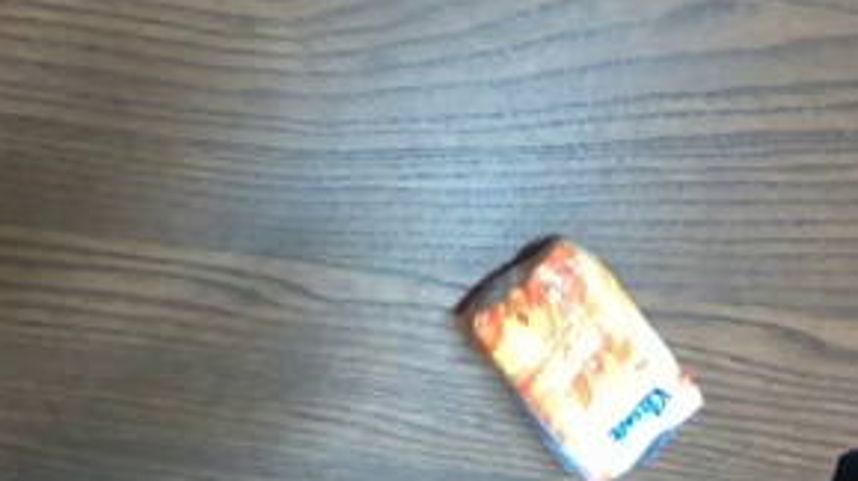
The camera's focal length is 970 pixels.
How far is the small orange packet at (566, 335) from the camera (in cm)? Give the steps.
True size ~ 8.2 cm
Edge pixels: (514, 263), (651, 453)
Apparent size = sqrt((651 - 514)**2 + (453 - 263)**2) = 234 px
Depth = focal length * true size / apparent size = 970 * 8.2 / 234 = 34.0 cm
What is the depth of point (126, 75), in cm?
35.7
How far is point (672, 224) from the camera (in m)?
0.372
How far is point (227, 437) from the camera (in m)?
0.352
